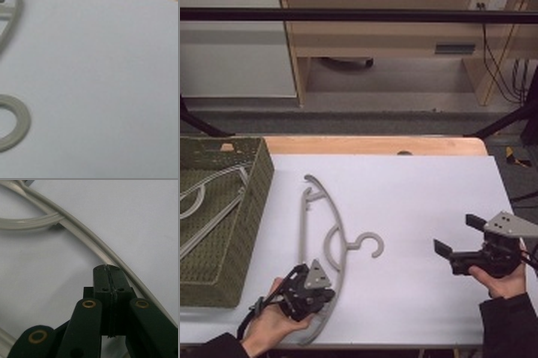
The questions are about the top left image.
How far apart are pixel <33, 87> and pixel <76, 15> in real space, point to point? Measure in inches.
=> 6 inches
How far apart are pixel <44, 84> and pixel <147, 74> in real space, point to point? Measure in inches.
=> 4 inches
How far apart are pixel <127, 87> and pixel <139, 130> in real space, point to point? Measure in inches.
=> 2 inches
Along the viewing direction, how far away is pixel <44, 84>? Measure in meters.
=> 0.33 meters
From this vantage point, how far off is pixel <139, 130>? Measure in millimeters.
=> 285 millimeters
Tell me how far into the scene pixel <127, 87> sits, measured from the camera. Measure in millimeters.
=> 323 millimeters
